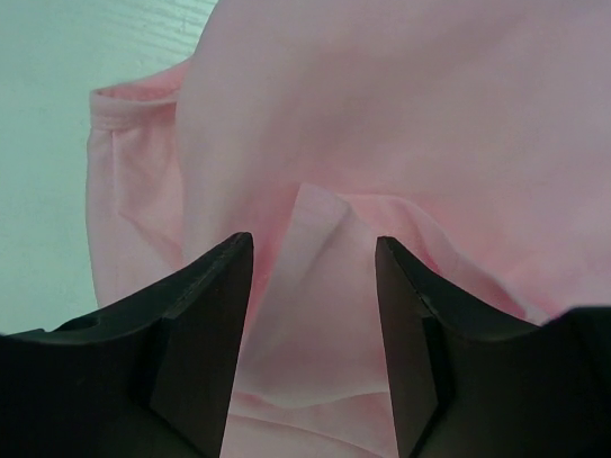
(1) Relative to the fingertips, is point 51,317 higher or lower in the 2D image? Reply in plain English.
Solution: In the 2D image, point 51,317 appears lower than the fingertips.
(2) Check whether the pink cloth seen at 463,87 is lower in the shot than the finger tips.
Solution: No.
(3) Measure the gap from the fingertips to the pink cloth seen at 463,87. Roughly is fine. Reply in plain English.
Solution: Close to 10 centimeters.
